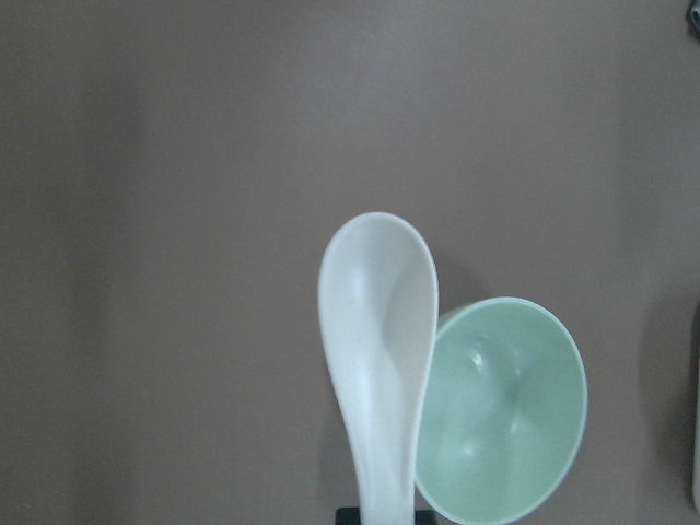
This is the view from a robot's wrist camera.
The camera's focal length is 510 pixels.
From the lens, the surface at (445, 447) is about 0.302 m away.
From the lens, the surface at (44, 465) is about 0.247 m away.
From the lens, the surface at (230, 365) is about 0.280 m away.
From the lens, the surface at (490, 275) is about 0.352 m away.
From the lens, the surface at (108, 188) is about 0.256 m away.
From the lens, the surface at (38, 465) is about 0.246 m away.
